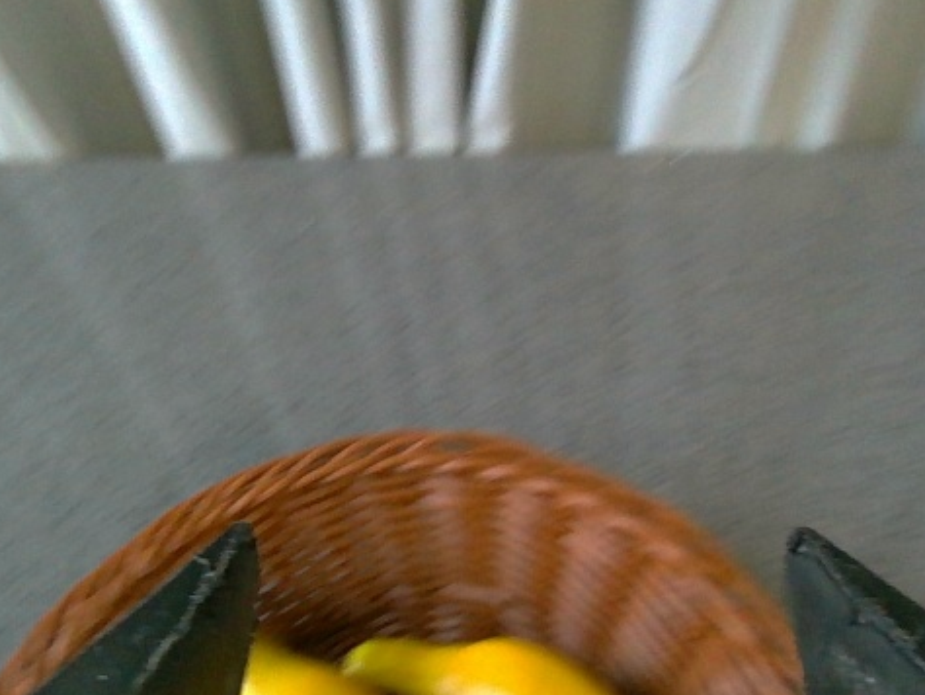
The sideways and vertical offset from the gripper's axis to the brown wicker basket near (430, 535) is 0.7 in to the left and 4.6 in down.
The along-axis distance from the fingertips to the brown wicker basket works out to 5.2 in.
